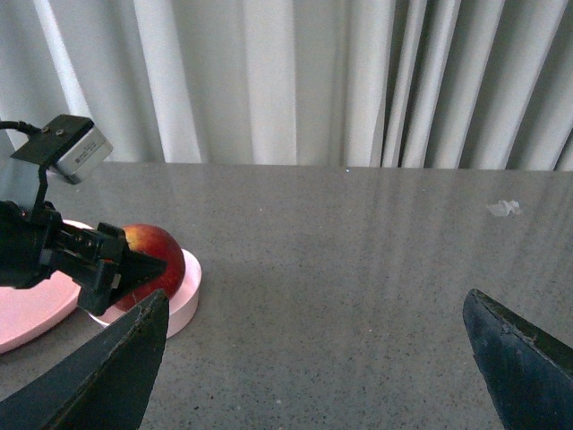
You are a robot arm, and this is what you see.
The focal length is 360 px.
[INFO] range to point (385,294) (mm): 420
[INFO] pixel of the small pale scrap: (503,209)
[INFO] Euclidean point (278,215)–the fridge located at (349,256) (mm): Fridge not found
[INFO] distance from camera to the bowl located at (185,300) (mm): 366
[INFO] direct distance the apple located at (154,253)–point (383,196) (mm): 406
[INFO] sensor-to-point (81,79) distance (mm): 634
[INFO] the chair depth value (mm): No chair visible
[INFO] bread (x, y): Not visible
